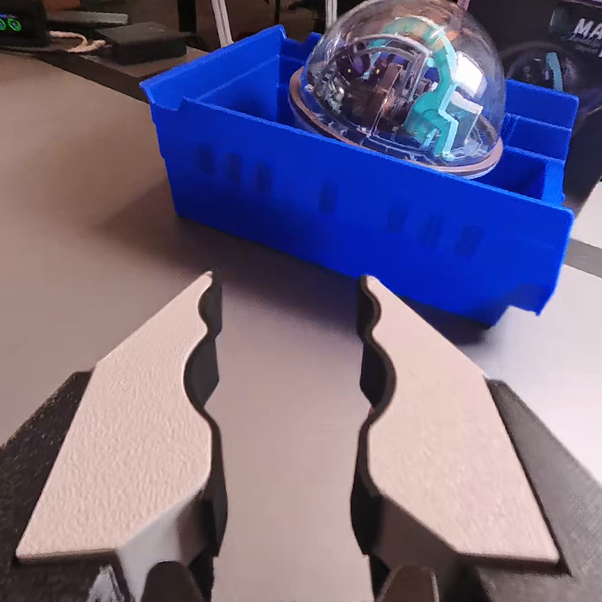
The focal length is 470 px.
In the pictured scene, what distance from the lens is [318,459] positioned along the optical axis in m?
0.238

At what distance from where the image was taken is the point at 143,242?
0.357 meters

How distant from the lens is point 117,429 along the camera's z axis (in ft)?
0.258

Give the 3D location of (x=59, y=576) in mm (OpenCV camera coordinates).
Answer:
(-31, 36, 58)

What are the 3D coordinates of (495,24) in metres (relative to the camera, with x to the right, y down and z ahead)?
(0.164, -0.232, 0.409)

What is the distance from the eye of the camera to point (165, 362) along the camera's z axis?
9.5 centimetres

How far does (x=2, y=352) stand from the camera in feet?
0.876

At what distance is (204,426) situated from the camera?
0.080m

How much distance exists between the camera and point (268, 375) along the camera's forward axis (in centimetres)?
27.5

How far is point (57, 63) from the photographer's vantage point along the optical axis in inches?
24.12

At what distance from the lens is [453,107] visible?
1.056 ft
